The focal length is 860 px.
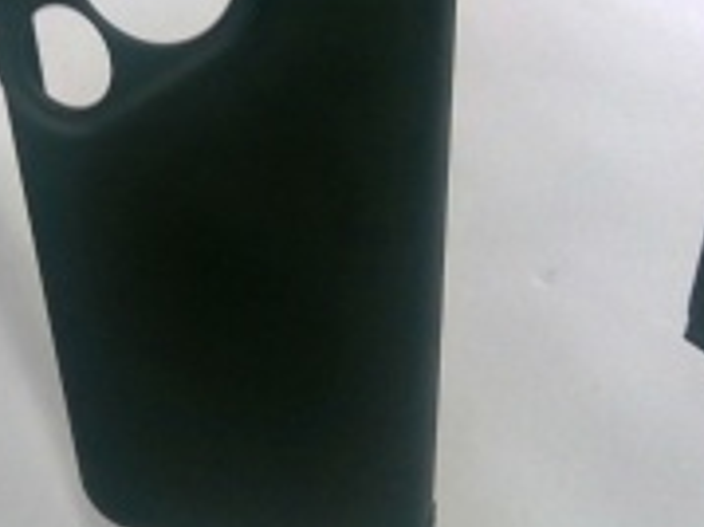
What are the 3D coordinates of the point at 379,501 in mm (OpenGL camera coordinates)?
(5, -47, -179)

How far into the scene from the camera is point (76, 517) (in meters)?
0.231

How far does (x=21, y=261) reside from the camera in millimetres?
281

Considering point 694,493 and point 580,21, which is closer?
point 694,493

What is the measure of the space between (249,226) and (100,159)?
3.0cm

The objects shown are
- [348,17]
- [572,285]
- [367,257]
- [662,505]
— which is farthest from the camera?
[572,285]

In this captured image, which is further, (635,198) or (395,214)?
(635,198)

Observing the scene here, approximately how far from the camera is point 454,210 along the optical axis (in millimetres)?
272

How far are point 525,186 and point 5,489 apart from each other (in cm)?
17.8

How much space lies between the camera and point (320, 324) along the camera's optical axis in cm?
15.8

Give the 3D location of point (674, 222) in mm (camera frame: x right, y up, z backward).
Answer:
(90, 13, -261)

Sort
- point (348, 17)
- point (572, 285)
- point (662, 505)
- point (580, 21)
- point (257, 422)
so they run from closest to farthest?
point (348, 17) < point (257, 422) < point (662, 505) < point (572, 285) < point (580, 21)

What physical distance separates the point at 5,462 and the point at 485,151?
0.176m

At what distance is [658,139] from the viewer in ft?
0.911

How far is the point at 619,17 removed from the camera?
12.14 inches

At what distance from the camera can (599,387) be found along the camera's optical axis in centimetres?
23.6

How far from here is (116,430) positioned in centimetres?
18.3

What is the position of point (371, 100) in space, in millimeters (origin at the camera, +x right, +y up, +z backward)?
(3, 26, -135)

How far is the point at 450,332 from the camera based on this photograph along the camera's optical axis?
249mm

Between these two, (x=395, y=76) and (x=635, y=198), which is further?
(x=635, y=198)

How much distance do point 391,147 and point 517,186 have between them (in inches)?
5.62
